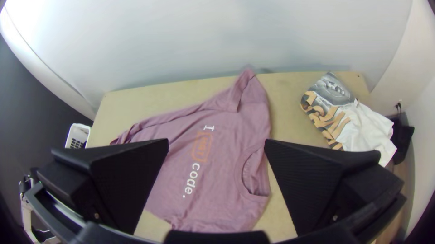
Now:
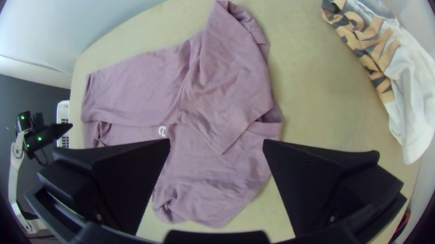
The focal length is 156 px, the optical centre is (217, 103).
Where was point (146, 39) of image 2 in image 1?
[183, 106]
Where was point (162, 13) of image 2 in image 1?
[197, 89]
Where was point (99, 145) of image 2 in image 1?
hidden
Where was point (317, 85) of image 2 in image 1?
hidden
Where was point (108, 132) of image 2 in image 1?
hidden
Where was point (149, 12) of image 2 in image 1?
[186, 84]
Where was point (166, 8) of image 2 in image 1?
[199, 86]
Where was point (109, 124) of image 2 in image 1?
hidden
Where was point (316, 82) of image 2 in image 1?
hidden
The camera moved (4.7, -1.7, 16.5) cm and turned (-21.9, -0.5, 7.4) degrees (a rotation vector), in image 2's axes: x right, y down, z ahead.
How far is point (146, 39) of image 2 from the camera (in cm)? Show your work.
Same point in image 1: (183, 106)
Lens distortion: too large to triangulate
Estimated depth ≈ 31.0 cm
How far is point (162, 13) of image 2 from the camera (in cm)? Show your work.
Same point in image 1: (197, 89)
Lens distortion: too large to triangulate
Estimated depth ≈ 30.5 cm
